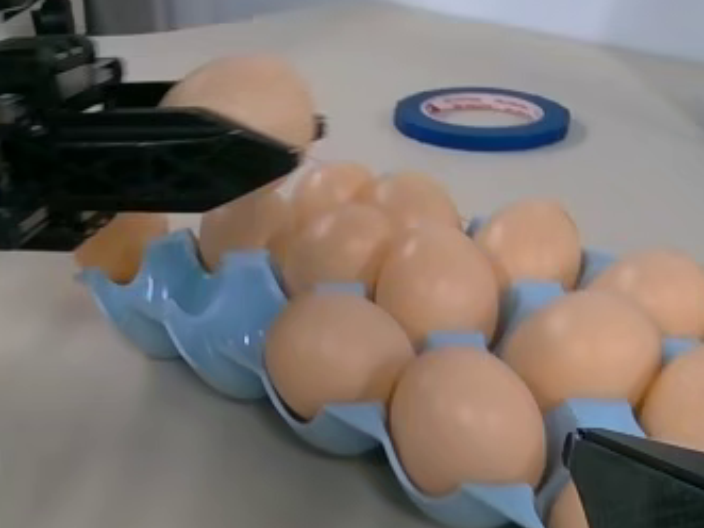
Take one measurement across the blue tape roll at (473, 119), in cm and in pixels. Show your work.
Real size: about 11.7 cm
Edges: (394, 119), (568, 119)
Apparent size = 568 - 394 = 174 px
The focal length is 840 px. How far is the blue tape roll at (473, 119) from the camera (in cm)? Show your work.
Distance from the camera = focal length * real size / apparent size = 840 * 11.7 / 174 = 56.5 cm
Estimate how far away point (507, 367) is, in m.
0.241
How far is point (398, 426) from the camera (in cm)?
23.6
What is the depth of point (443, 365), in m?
0.237
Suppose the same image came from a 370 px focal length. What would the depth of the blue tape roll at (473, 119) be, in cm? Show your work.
Distance from the camera = focal length * real size / apparent size = 370 * 11.7 / 174 = 24.9 cm
